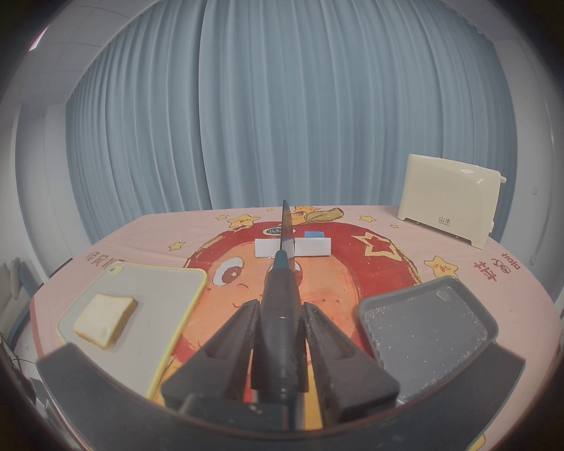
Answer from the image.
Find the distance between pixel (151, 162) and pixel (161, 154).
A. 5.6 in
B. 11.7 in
A.
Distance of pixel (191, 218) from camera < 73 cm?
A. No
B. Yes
B.
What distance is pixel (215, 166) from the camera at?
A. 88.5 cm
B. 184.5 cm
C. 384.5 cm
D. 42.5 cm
A.
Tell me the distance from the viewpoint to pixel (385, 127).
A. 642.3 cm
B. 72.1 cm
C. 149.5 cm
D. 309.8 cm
B.
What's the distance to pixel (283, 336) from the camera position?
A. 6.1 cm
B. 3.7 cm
A.
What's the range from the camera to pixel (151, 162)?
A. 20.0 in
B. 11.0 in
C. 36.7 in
C.
